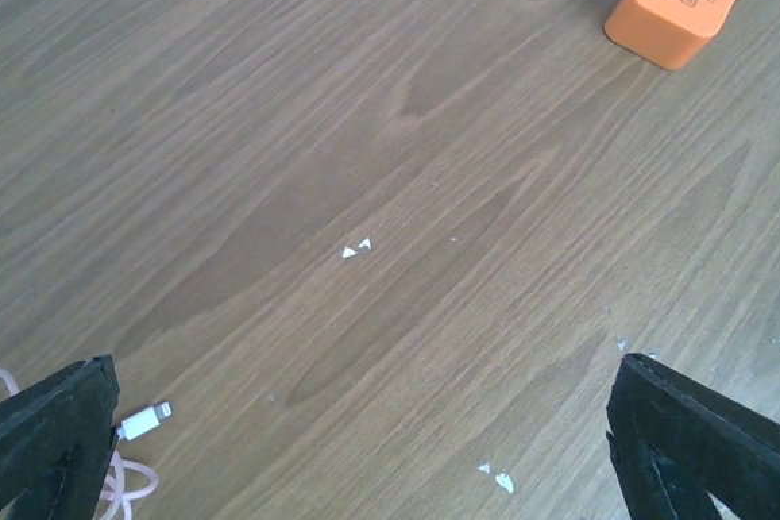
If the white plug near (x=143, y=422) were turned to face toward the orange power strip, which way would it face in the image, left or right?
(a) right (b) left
(a)
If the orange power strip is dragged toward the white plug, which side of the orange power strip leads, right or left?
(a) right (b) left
(b)
